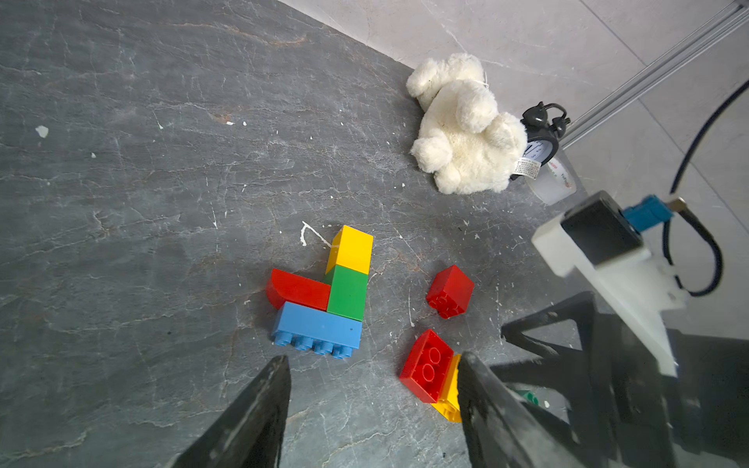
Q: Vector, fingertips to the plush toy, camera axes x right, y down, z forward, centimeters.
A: (13.3, -15.0, 27.0)
